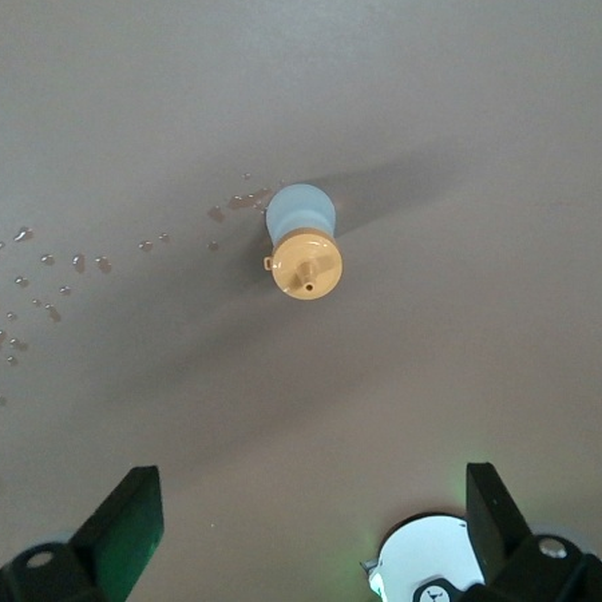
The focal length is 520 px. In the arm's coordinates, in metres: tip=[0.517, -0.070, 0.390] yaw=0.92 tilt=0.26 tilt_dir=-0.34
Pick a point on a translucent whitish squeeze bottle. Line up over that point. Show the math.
Translucent whitish squeeze bottle: pixel (307, 264)
Going straight down, the gripper lands at: (304, 249)
Offset right in the image ≈ 0.002 m
Offset up in the image ≈ -0.011 m
Image right, in the arm's axes = (cos(yaw), sin(yaw)) = (cos(0.92), sin(0.92)) = (0.606, 0.796)
Image up, in the arm's axes = (-sin(yaw), cos(yaw)) = (-0.796, 0.606)
Move = offset right × image right + offset up × image up = 0.002 × (0.606, 0.796) + (-0.011) × (-0.796, 0.606) = (0.010, -0.005) m
Target = tip + move = (0.517, -0.070) + (0.010, -0.005) = (0.527, -0.075) m
Length of the move = √(0.010² + (-0.005)²) = 0.011 m
Lined up to begin with (within 0.02 m)? 0.011 < 0.02, so yes
